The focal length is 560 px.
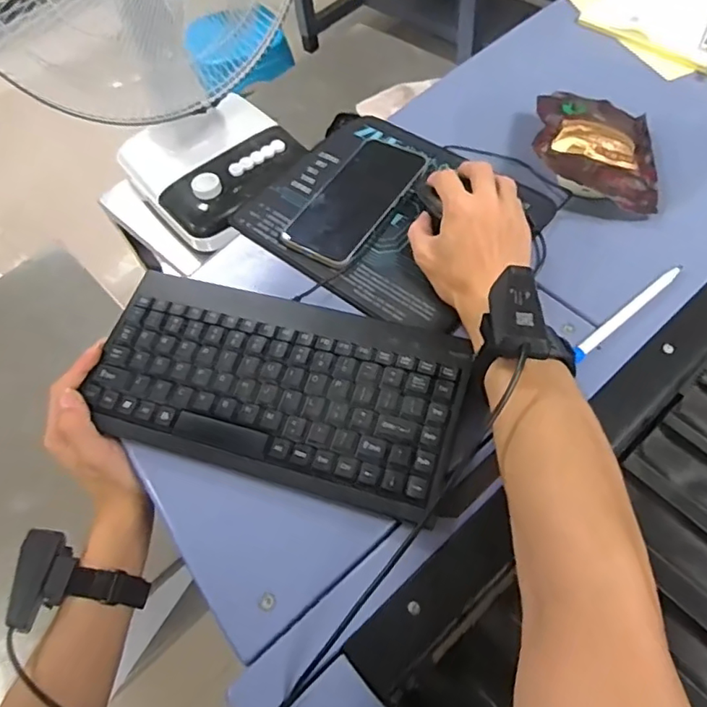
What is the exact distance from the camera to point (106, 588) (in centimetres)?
42.9

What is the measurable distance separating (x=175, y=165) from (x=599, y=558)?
92.2 cm

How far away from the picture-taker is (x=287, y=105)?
112.3 cm

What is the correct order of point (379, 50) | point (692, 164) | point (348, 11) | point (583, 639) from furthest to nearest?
1. point (348, 11)
2. point (379, 50)
3. point (692, 164)
4. point (583, 639)

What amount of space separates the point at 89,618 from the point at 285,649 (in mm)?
168

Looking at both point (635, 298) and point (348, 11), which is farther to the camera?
point (348, 11)

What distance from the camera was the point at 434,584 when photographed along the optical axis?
36.5 centimetres

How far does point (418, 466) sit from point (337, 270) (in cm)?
20.2

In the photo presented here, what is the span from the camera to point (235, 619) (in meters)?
0.365

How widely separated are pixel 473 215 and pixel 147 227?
2.349ft

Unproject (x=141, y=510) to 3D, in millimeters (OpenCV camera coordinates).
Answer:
(-170, 126, 449)

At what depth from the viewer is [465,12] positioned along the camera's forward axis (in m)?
1.521

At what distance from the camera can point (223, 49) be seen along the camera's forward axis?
806 mm

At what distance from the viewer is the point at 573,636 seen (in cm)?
23.1

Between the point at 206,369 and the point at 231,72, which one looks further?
the point at 231,72

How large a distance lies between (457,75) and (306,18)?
1.583m

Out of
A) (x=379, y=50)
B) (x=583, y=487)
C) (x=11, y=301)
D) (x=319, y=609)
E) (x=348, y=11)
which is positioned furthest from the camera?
(x=348, y=11)

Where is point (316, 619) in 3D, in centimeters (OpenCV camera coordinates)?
(-2.4, 17.2, 36.1)

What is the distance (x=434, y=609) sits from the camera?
0.359m

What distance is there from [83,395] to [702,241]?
0.533m

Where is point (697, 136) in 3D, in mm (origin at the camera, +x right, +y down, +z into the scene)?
(347, -219, 563)

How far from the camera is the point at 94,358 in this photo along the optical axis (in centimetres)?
45.1

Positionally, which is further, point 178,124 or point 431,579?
point 178,124
